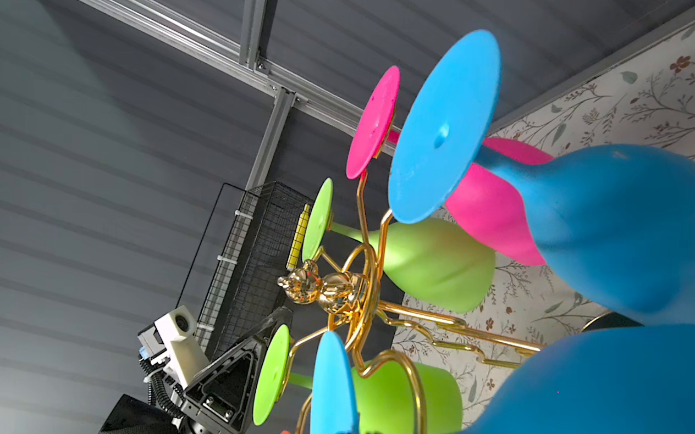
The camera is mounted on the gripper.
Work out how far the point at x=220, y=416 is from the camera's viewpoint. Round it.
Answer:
Approximately 33 centimetres
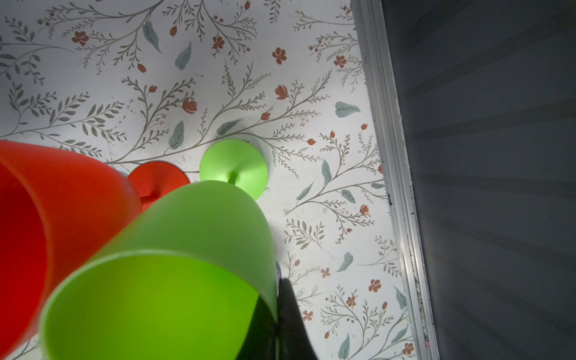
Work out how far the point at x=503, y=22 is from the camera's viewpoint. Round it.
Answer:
Approximately 17 centimetres
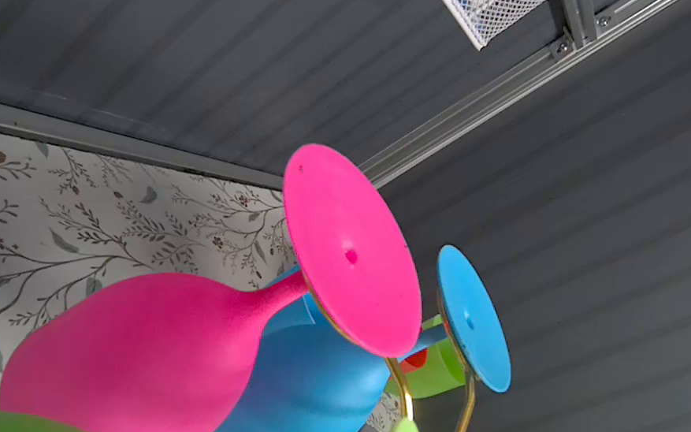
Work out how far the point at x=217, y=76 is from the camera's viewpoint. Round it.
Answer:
Approximately 58 centimetres
